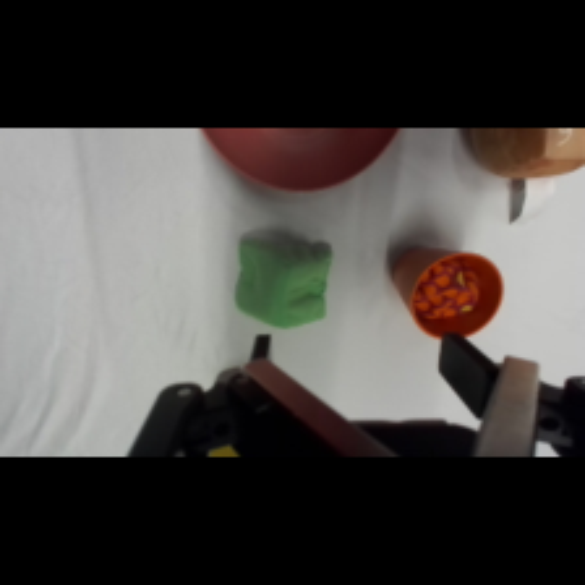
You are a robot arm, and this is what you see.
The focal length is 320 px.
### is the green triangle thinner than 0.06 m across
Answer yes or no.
no

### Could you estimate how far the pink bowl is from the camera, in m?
0.290 m

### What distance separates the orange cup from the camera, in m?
0.282 m

